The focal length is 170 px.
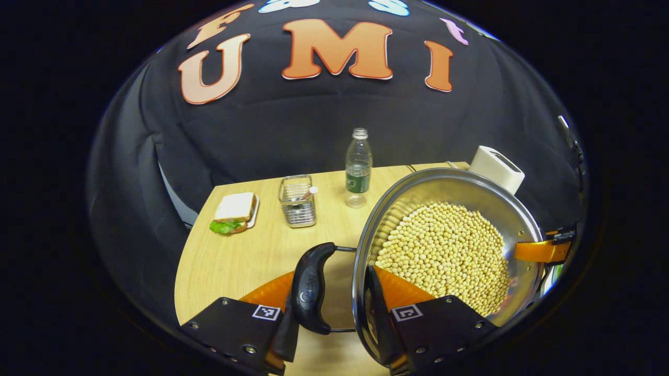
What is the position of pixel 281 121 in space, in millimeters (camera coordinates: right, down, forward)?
(-151, -231, 431)

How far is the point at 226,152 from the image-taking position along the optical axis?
0.470 meters

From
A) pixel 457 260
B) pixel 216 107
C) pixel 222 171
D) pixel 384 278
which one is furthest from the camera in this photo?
pixel 222 171

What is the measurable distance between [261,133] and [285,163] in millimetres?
144

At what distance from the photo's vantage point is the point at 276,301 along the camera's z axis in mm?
78

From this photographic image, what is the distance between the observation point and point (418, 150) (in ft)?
1.856

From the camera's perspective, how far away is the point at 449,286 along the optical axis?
0.435ft

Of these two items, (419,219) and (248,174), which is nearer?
(419,219)

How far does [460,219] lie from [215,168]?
0.718 m

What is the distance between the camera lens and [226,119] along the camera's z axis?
0.392 m

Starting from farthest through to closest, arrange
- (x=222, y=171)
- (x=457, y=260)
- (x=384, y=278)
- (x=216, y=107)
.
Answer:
(x=222, y=171), (x=216, y=107), (x=457, y=260), (x=384, y=278)

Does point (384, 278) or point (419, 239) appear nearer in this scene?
point (384, 278)

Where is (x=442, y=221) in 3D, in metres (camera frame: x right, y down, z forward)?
(0.156, 0.049, 0.198)

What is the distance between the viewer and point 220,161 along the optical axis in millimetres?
489

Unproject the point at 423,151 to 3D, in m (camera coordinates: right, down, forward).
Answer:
(0.354, -0.179, 0.571)

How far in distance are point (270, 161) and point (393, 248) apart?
1.621 feet

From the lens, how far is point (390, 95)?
15.95 inches

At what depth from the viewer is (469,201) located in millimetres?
196

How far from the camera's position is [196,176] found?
1.608ft

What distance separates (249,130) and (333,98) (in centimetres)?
27.4

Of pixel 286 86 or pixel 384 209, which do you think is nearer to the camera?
pixel 384 209

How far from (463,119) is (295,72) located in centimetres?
64.0

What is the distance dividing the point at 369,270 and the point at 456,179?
0.579 ft
